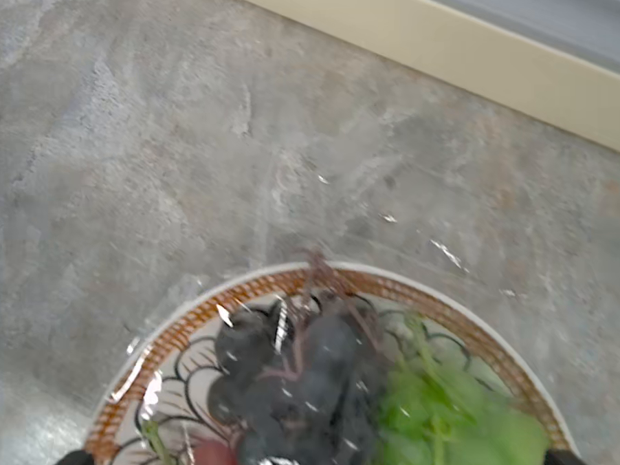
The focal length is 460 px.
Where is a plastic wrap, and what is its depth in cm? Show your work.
Location: (326, 428)
Edges: (88, 441), (569, 441)
Span in the image = 569 − 88 = 481 px
Real span ≈ 18.2 cm
Distance from the camera = focal length × real span ÷ span in the image = 460 × 18.2 ÷ 481 = 17.4 cm
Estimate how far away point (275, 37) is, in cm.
24.1
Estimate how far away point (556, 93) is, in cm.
20.0
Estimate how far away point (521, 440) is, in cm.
16.5
